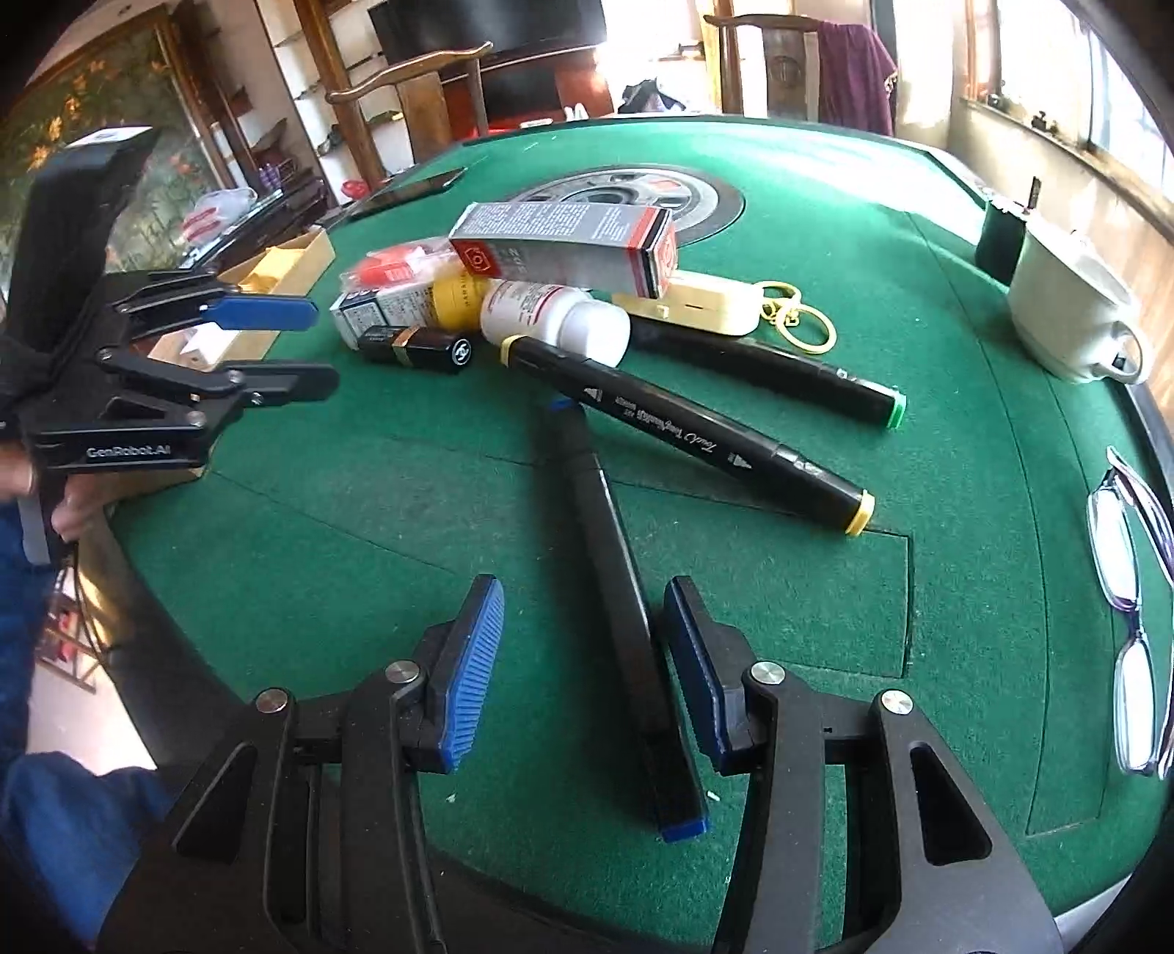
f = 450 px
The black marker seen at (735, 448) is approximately 1.6 centimetres in width.
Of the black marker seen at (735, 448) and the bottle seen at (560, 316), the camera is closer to the black marker.
